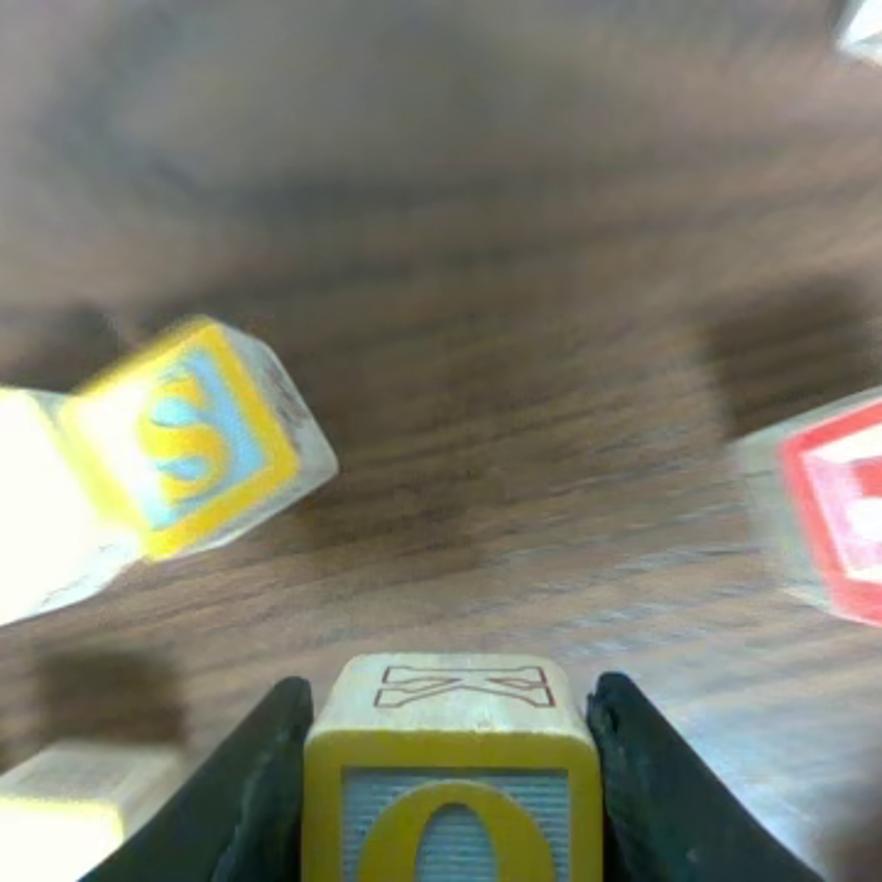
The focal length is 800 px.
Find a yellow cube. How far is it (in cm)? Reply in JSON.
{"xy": [194, 427], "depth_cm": 12.9}
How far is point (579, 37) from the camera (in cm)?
15.6
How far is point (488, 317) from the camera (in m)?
0.155
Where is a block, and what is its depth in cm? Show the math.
Pixel: (449, 746)
Edges: (305, 768), (599, 768)
Apparent size = 599 - 305 = 294 px
Actual size ≈ 2.7 cm
Distance from the camera = focal length × actual size / apparent size = 800 × 2.7 / 294 = 7.3 cm
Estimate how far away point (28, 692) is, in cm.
16.2
